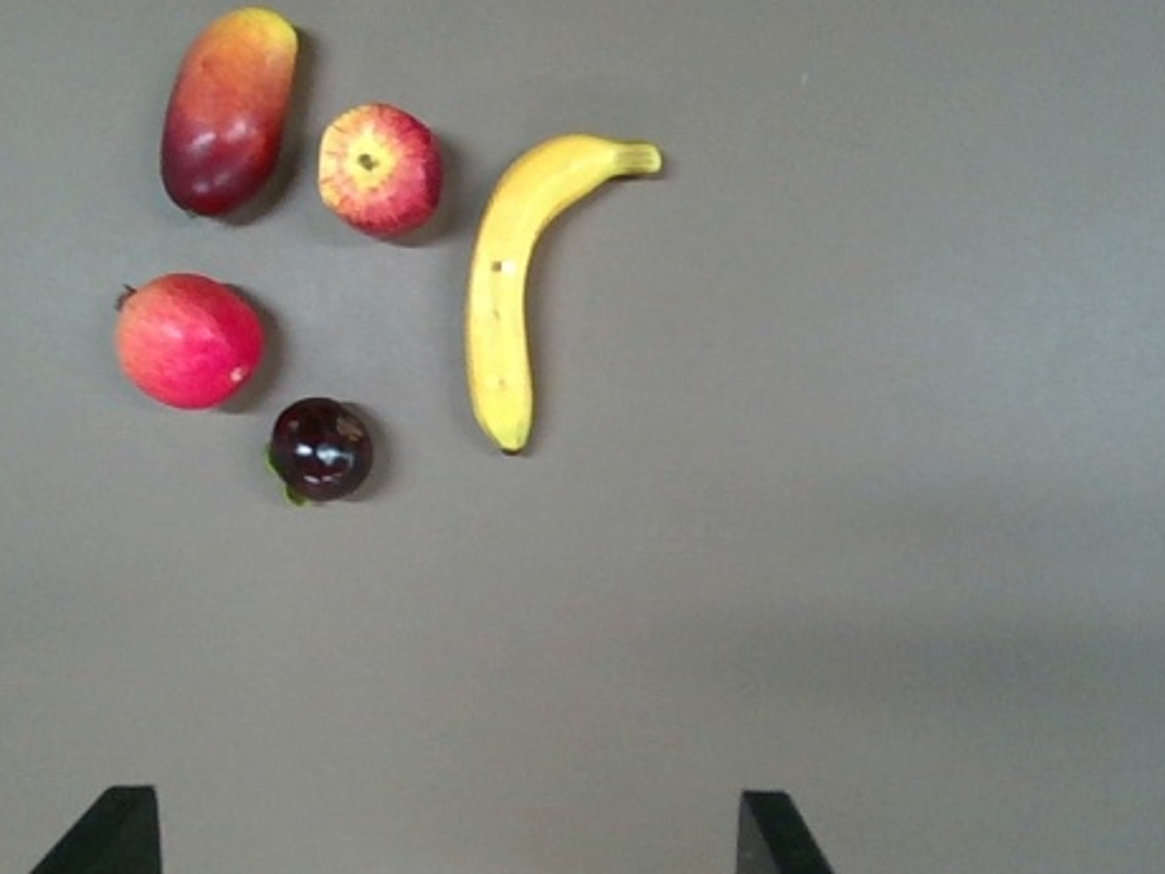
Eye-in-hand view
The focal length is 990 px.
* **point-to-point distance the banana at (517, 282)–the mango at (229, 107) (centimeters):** 19
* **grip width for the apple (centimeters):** 7
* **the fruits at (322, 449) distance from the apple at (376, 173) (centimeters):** 15
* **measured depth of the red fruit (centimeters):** 54
